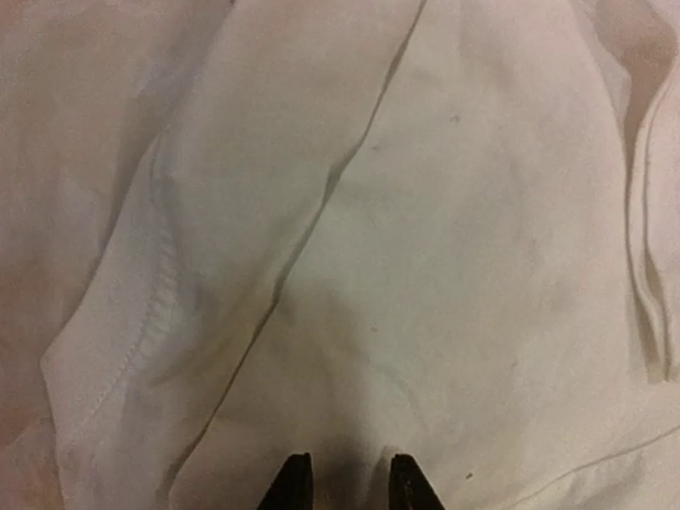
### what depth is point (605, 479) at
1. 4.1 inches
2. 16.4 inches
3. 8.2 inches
1

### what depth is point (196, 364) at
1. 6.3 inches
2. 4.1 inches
2

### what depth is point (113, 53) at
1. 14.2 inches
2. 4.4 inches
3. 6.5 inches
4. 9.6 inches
2

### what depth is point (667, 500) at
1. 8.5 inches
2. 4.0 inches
2

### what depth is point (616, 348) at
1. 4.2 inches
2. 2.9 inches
1

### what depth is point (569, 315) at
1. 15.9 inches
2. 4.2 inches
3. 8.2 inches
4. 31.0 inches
2

